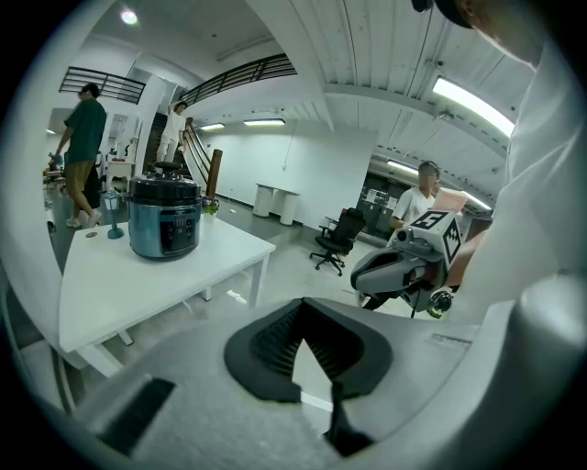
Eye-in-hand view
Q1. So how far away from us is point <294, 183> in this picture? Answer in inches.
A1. around 129.4 in

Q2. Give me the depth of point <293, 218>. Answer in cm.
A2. around 316.0 cm

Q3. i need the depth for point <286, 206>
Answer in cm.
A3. around 301.8 cm

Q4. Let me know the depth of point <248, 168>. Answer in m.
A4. around 3.687 m

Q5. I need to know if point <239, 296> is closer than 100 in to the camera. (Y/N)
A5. Y

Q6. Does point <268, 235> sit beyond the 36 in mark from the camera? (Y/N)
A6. Y

